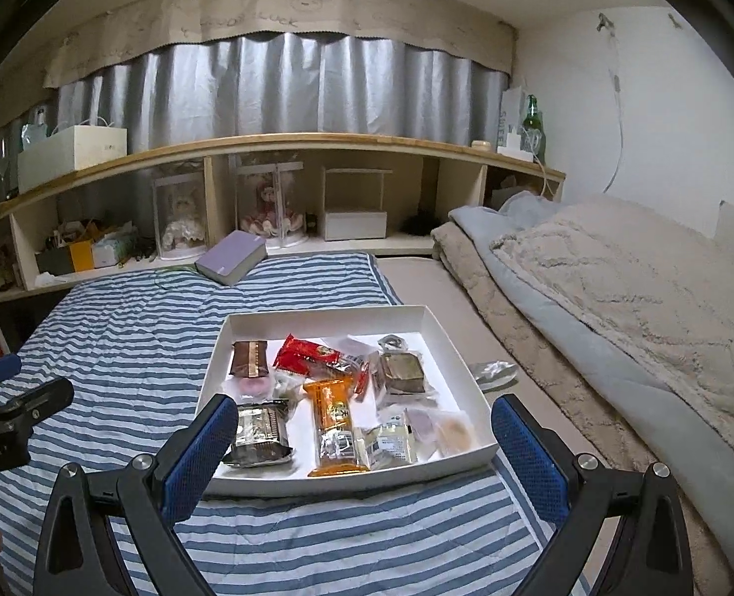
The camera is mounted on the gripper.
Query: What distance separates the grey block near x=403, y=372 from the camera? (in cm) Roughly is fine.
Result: The grey block near x=403, y=372 sits about 36 centimeters away.
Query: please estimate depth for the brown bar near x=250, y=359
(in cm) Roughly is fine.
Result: The camera is 40 centimeters from the brown bar near x=250, y=359.
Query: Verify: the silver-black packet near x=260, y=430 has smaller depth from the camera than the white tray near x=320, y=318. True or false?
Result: True
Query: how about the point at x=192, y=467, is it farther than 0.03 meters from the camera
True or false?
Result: True
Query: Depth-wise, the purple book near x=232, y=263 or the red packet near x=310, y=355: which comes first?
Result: That's the red packet.
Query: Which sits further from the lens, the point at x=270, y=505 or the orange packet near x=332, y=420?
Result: I think the orange packet near x=332, y=420.
